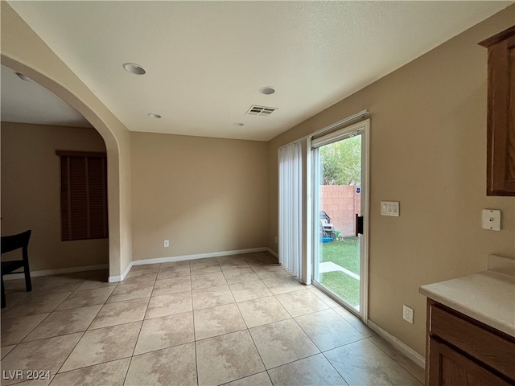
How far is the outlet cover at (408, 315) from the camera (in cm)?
161.4
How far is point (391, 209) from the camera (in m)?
1.753
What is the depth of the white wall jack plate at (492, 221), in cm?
115.4
